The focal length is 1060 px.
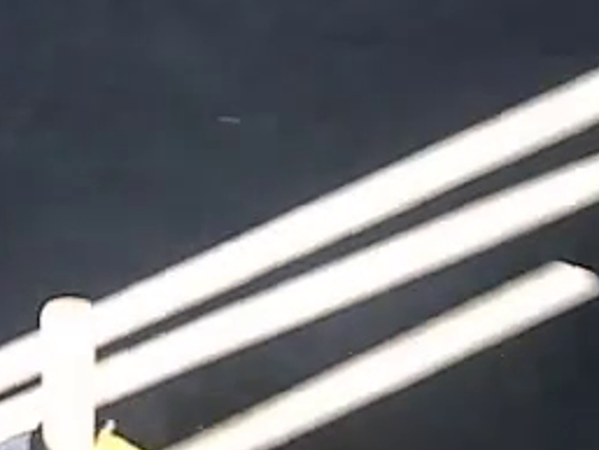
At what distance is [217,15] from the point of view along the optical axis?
0.183 metres

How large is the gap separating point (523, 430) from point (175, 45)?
0.320 ft

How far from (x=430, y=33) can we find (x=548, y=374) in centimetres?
6.8

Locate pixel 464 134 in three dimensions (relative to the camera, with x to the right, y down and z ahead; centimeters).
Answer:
(2.9, -1.6, 19.8)

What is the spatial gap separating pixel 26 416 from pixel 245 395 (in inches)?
1.58

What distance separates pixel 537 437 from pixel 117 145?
9.7cm

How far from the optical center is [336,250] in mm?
192

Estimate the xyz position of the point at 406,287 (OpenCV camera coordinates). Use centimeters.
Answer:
(1.9, 1.2, 19.8)

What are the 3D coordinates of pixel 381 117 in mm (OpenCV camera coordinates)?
(14, -19, 194)

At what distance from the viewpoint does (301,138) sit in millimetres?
190

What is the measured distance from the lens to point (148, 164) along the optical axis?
18.3 centimetres

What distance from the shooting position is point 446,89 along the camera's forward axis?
196 mm

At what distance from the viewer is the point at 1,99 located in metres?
0.174

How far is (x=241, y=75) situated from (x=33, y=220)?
43 millimetres

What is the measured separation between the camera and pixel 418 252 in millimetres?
197

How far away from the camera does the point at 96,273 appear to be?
182 millimetres

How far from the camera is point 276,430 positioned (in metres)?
0.192

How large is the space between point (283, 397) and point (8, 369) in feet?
0.165
